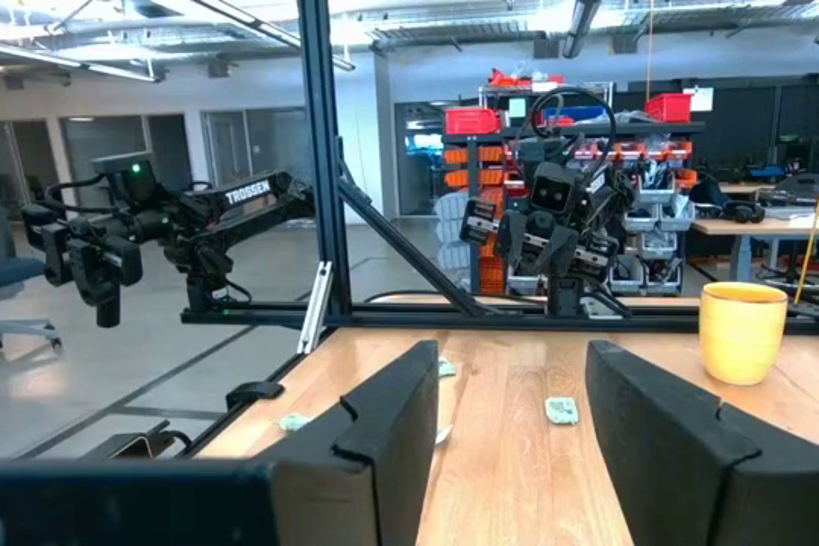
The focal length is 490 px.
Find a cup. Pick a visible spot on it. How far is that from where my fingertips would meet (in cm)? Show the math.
Where the fingertips would meet: pixel (512, 360), depth ≈ 10.9 cm
Cup: pixel (742, 305), depth ≈ 52.3 cm
Ahead = object depth - fingertip depth = 52.3 - 10.9 = 41.4 cm
Right of the fingertips ≈ 28.7 cm
Down from the fingertips ≈ 1.2 cm
Distance = sqrt(ahead^2 + right^2 + down^2) = sqrt(41.4^2 + 28.7^2 + 1.2^2) = 50.4 cm
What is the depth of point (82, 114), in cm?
507.9
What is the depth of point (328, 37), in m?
0.71
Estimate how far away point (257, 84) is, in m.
5.05
